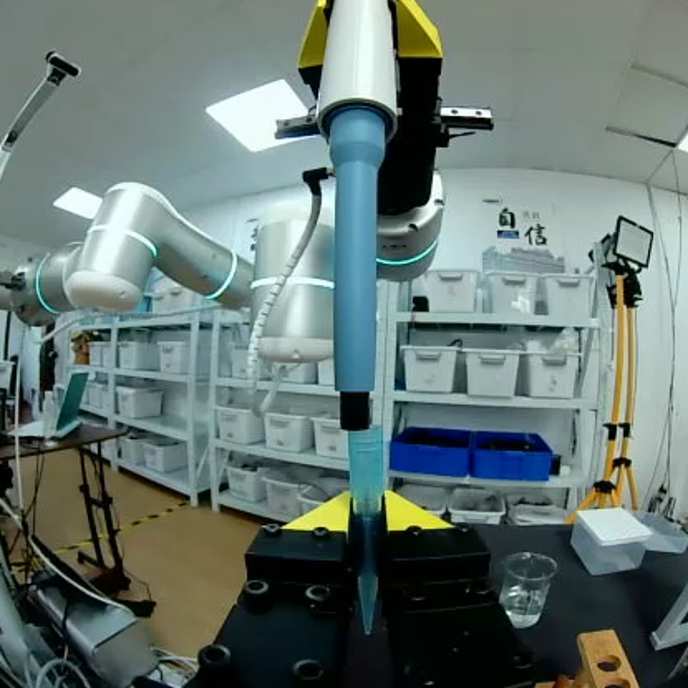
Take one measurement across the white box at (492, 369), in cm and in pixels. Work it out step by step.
Actual size: about 22.2 cm
Edge pixels: (492, 350), (492, 395)
Size in pixels = 395 - 350 = 45 px
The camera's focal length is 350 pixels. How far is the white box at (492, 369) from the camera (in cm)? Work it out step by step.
Depth = focal length * actual size / size in pixels = 350 * 22.2 / 45 = 172.7 cm
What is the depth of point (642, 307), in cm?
189.9
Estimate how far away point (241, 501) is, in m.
2.157
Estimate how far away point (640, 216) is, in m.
1.891
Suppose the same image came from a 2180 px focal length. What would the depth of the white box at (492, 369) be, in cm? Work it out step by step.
Depth = focal length * actual size / size in pixels = 2180 * 22.2 / 45 = 1075.5 cm
